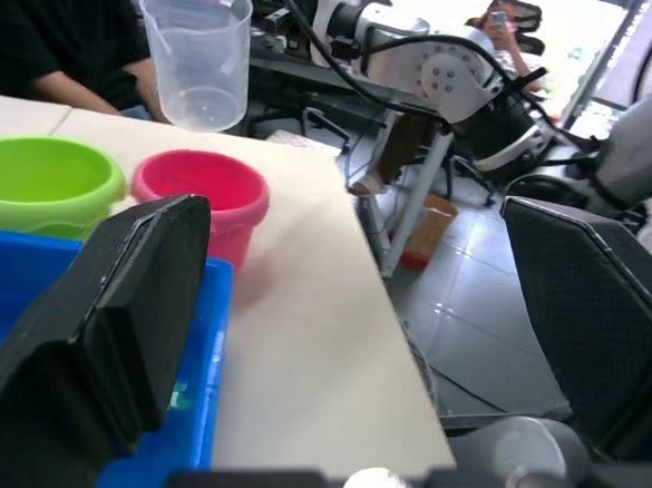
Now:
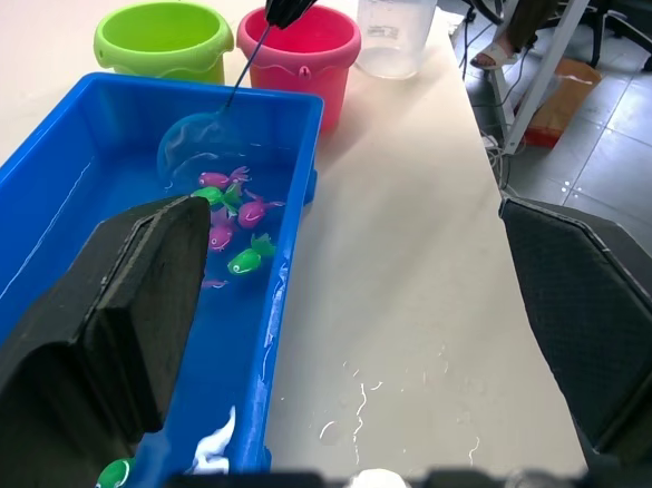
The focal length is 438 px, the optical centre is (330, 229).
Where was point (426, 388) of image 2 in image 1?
out of view
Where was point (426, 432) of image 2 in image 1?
out of view
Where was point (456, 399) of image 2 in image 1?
out of view
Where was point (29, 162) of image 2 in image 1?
out of view
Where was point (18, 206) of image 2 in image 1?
out of view
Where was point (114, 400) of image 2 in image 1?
on the gripper
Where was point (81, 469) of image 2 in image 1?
on the gripper
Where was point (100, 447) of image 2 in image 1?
on the gripper
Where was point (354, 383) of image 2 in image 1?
out of view
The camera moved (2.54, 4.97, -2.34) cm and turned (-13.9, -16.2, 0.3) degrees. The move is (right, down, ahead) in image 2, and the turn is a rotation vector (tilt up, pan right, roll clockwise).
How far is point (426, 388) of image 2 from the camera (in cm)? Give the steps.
Same point in image 1: out of view, so can't triangulate
Depth by eye: about 28.3 cm
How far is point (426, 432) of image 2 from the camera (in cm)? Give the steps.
Same point in image 1: out of view, so can't triangulate
Depth by eye: about 26.3 cm
